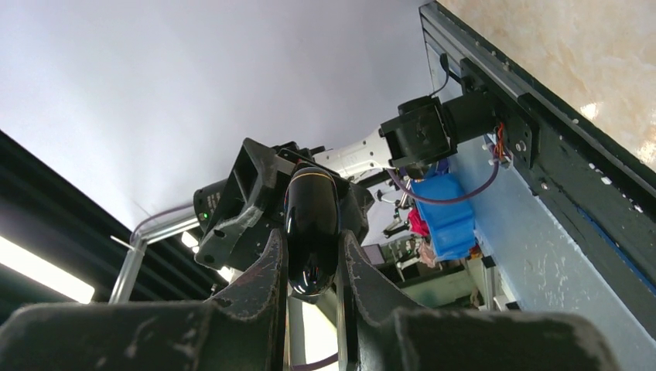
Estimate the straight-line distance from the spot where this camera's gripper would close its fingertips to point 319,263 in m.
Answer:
0.03

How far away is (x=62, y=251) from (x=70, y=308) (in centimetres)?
255.9

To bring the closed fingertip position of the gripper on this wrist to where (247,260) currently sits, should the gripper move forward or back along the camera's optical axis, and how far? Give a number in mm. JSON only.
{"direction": "forward", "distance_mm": 109}

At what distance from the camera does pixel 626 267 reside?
294 millimetres

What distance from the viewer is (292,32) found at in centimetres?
65.4

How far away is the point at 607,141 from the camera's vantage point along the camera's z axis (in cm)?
27.9

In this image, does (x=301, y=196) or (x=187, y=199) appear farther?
(x=187, y=199)

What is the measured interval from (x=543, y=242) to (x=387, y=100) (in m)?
0.46

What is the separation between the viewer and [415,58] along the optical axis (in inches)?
28.43

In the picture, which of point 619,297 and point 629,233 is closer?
point 629,233

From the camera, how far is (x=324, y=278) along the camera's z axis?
0.409 feet

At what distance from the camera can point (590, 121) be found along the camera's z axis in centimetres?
28.1

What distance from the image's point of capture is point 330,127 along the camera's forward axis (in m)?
0.81

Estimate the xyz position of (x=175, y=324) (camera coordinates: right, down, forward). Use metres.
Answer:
(-0.015, 0.014, 0.033)

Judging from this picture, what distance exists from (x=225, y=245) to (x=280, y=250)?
133 millimetres

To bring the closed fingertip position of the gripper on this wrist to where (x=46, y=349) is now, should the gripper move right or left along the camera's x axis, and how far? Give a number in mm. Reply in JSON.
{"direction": "left", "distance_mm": 23}

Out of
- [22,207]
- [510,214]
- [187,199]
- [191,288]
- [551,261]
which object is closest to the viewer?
[551,261]

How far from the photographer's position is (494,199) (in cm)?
61.3

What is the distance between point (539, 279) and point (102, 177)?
97.3 cm

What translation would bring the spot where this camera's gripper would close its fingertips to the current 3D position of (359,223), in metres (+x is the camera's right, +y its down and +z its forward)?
(0.022, 0.001, 0.047)

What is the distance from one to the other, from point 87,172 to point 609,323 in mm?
1033

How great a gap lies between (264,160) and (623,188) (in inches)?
11.51

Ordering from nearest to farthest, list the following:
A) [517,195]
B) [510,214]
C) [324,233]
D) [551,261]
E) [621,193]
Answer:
[324,233] → [621,193] → [551,261] → [517,195] → [510,214]

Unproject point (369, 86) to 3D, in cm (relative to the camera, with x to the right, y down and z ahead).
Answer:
(9.3, -22.9, 75.3)

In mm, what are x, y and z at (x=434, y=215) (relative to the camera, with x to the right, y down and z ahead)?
(261, 68, 822)

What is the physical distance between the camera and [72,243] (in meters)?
2.02

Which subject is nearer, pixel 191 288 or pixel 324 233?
pixel 324 233
